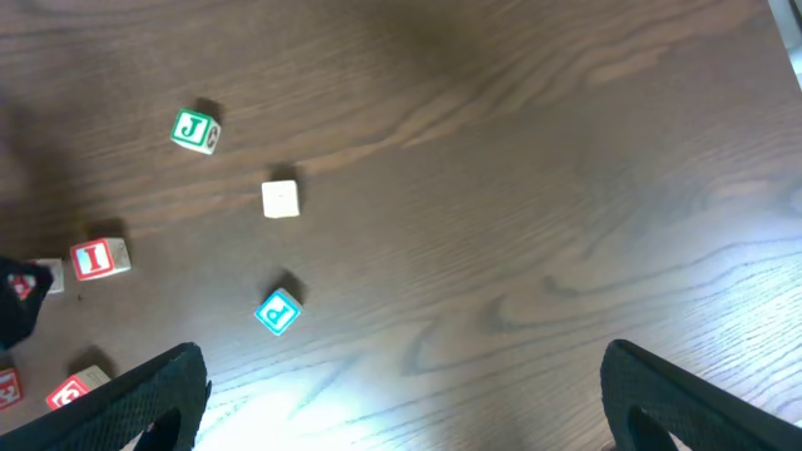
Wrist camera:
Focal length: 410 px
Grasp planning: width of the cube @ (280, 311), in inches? 1.3in.
